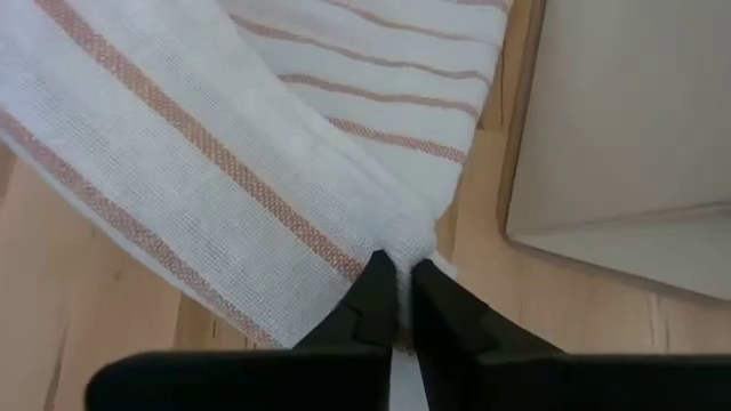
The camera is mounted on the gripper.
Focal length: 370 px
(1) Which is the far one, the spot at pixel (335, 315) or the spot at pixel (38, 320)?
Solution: spot at pixel (38, 320)
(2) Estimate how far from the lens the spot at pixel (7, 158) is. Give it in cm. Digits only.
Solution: 17.0
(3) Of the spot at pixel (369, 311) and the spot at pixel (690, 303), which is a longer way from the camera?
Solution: spot at pixel (690, 303)
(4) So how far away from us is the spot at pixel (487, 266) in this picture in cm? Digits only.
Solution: 19.5
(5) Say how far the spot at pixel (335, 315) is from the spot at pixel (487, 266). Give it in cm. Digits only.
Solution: 14.4
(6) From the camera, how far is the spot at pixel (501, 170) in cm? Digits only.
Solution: 20.4
